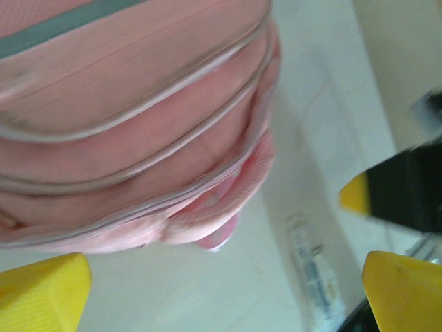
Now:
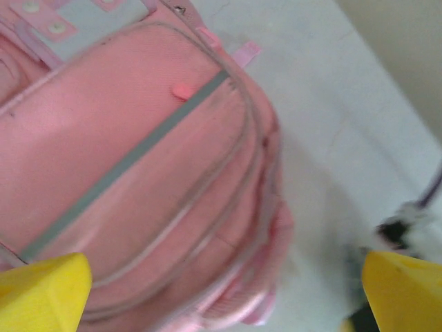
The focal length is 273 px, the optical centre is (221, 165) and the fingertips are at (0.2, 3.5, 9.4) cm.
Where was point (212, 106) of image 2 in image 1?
out of view
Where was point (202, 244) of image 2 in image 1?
[186, 140]
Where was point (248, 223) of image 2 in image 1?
[231, 143]
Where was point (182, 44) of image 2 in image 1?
out of view
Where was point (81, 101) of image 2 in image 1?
out of view
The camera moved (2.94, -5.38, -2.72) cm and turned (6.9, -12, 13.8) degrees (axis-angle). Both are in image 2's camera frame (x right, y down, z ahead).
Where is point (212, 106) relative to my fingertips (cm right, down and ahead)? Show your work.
Same point in image 1: out of view, so can't triangulate
Depth: about 25.4 cm
Right of the camera = (x - centre x) * depth / focal length = (212 - 221) * 25.4 / 273 = -0.8 cm
Down from the camera = (y - centre y) * depth / focal length = (106 - 165) * 25.4 / 273 = -5.5 cm
From the fingertips = (right, down, depth) - fingertips = (-0.8, -5.5, 25.4) - (0.2, 3.5, 9.4) = (-1.0, -9.0, 16.0) cm
Between the fingers? no
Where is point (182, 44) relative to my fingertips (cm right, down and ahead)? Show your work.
Same point in image 1: out of view, so can't triangulate
Depth: about 27.0 cm
Right of the camera = (x - centre x) * depth / focal length = (182 - 221) * 27.0 / 273 = -3.9 cm
Down from the camera = (y - centre y) * depth / focal length = (44 - 165) * 27.0 / 273 = -12.0 cm
From the fingertips = (right, down, depth) - fingertips = (-3.9, -12.0, 27.0) - (0.2, 3.5, 9.4) = (-4.1, -15.5, 17.6) cm
Between the fingers? no
